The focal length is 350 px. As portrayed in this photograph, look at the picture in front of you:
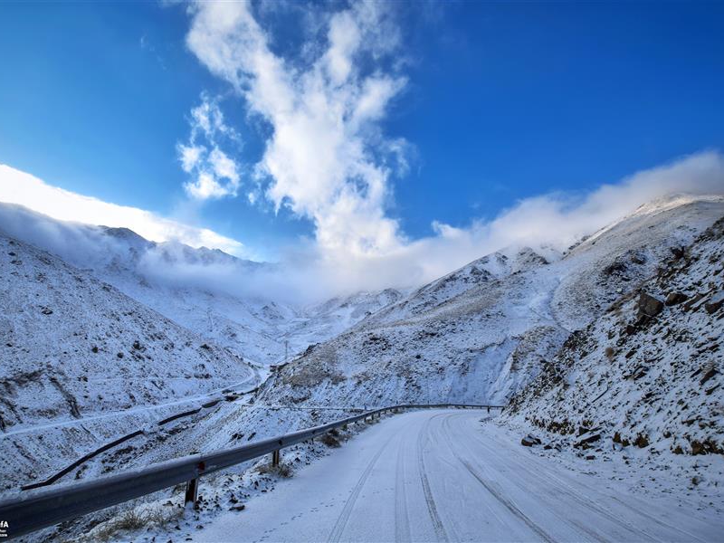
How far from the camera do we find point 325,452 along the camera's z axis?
1262cm

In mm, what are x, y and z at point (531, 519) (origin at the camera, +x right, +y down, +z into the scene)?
(2634, 3857, 5570)

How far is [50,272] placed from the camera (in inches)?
2524

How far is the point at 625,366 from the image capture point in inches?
564

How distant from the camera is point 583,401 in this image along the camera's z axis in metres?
14.7

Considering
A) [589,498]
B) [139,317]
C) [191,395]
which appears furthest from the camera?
[139,317]

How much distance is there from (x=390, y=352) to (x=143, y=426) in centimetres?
3612

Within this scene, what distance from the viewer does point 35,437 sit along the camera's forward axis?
3191 centimetres

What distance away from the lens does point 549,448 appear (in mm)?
12631

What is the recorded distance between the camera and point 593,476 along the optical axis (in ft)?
28.9

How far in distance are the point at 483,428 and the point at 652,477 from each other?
1266 centimetres

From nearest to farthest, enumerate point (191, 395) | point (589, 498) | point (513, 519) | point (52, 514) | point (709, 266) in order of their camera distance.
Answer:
1. point (52, 514)
2. point (513, 519)
3. point (589, 498)
4. point (709, 266)
5. point (191, 395)

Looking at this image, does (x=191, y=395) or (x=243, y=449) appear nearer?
(x=243, y=449)

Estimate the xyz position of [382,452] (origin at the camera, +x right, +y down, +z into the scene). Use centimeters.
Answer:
(72, 646, 1265)

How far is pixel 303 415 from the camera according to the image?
3033 cm

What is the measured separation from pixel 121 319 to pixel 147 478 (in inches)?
2893

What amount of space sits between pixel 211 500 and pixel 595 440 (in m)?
11.6

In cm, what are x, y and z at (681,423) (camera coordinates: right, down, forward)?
(830, 395, 940)

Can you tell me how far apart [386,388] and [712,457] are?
4404 cm

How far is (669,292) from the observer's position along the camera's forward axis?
16114 mm

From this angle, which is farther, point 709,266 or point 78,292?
point 78,292

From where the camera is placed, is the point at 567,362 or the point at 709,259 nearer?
the point at 709,259

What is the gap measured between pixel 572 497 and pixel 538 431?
10.2 m
